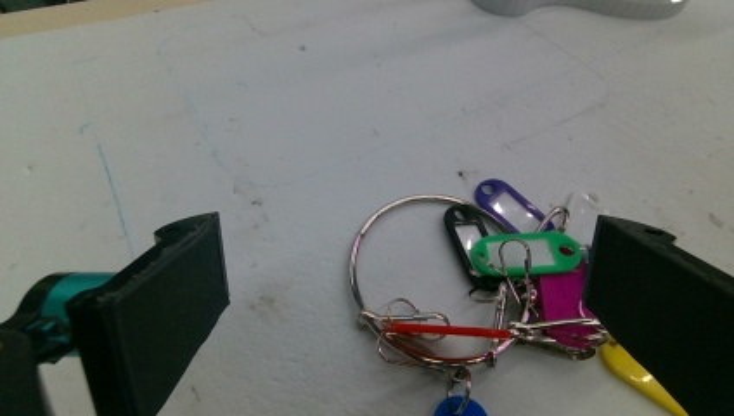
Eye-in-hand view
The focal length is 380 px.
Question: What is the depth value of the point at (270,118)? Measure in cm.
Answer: 23.0

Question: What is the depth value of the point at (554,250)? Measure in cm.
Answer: 17.0

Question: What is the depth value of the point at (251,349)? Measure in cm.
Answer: 15.0

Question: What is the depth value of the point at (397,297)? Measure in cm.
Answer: 16.7

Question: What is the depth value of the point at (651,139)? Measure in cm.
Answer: 24.9

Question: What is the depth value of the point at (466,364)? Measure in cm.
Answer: 14.7

